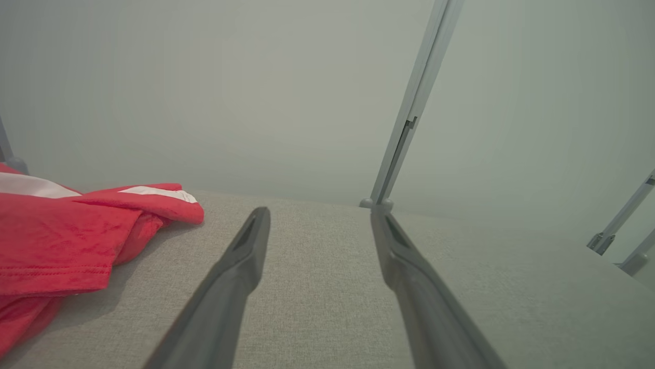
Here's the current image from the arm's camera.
Which is at less depth: the spot at [94, 37] or the garment at pixel [56, 241]?
[A] the spot at [94, 37] [B] the garment at pixel [56, 241]
[B]
what is distance of the spot at [244, 15] to the camera
[A] 21.6 inches [B] 12.3 inches [C] 37.9 inches
[A]
Which of the spot at [112, 332] and the spot at [385, 136] is at the front, depth-wise?
[A] the spot at [112, 332] [B] the spot at [385, 136]
[A]
Could you estimate how far the spot at [203, 25] is from the camera?
[A] 11.0 inches [B] 21.5 inches
[B]
Report the depth difference of the spot at [601, 142] with respect to the spot at [157, 126].
[A] 4.6 inches [B] 6.6 inches [C] 9.5 inches
[B]
